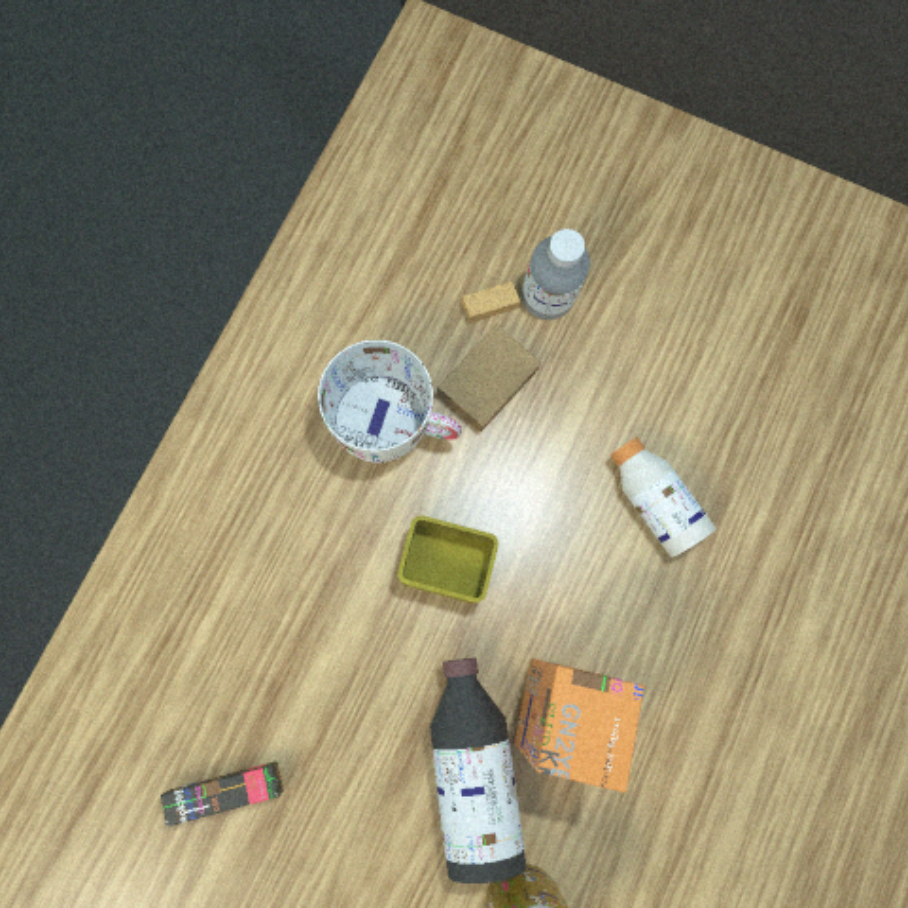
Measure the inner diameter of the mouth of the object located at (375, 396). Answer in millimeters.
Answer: Approx. 97 mm
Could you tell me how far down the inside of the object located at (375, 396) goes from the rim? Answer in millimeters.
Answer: Approx. 87 mm
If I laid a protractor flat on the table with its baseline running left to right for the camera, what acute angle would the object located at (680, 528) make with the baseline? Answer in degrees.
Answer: Approx. 56°
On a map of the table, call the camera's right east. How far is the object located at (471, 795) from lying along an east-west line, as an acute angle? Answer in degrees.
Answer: Approx. 82°
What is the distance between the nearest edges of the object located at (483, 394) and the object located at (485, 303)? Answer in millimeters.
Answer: Approx. 17 mm
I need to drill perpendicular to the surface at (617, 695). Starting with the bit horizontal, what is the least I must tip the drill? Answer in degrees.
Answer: Approx. 90°
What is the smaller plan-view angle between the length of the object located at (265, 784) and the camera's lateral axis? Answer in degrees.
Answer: Approx. 15°
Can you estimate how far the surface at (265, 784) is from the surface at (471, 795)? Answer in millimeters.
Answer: Approx. 178 mm
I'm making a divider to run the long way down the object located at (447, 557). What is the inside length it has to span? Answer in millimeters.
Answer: Approx. 72 mm
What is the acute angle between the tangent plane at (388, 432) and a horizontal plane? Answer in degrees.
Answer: Approx. 0°
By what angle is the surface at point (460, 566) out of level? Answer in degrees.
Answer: Approx. 0°
